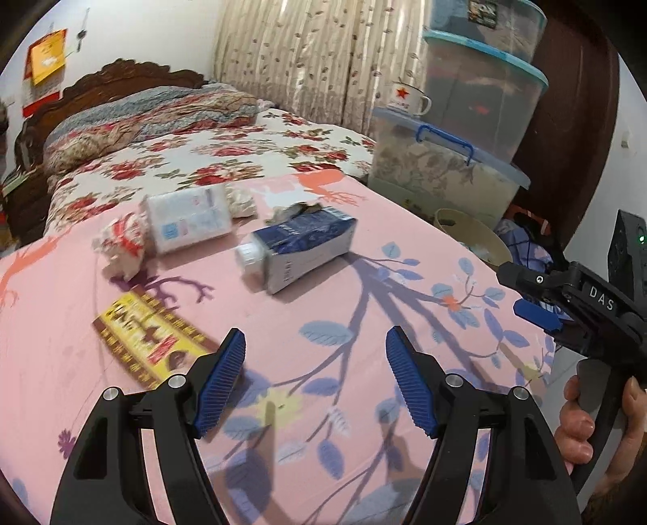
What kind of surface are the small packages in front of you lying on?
a pink floral-patterned sheet
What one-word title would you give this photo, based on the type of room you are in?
Bedroom
Straight-line distance, the pink leaf-print bed cover @ (364, 282) to the floral quilt @ (226, 153)?
796 millimeters
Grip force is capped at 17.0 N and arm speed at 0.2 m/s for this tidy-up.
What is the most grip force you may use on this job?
17.0 N
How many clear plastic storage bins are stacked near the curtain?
three bins
